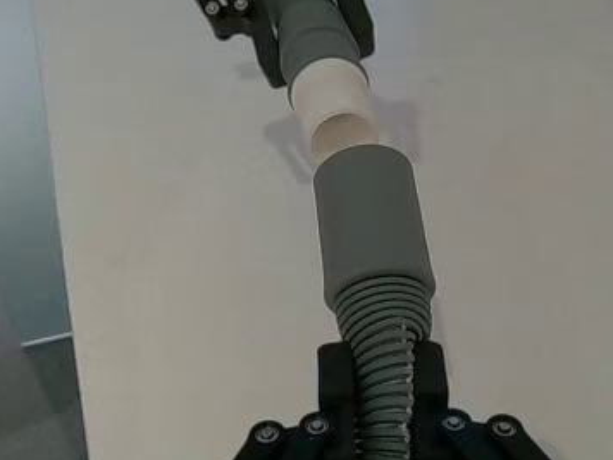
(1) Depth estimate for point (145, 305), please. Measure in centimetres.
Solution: 31.0 cm.
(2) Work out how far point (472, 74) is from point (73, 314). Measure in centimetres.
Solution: 31.0 cm.
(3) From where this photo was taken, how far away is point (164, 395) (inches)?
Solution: 10.8 in.
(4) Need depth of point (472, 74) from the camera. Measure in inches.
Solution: 18.5 in.
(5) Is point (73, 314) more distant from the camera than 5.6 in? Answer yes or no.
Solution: Yes.
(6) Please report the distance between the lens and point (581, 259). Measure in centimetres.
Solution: 34.0 cm.
